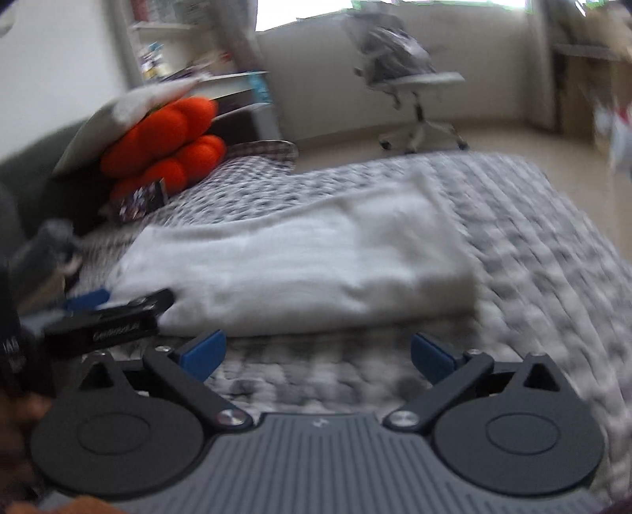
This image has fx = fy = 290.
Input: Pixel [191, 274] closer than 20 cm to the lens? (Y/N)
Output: N
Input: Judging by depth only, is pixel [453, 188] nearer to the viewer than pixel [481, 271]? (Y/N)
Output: N
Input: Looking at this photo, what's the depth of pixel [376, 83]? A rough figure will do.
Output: 150 cm
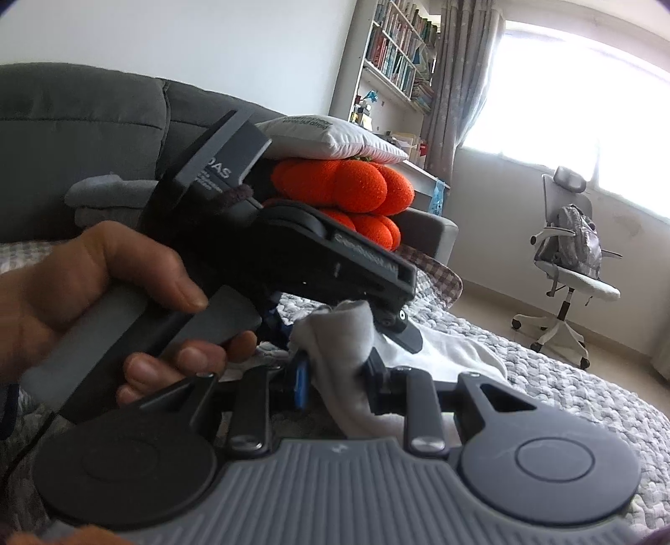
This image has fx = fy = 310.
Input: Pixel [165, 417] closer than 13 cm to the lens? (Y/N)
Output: Y
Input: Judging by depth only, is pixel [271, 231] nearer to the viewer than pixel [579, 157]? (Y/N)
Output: Y
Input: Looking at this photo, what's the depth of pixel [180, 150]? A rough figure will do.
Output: 69 cm
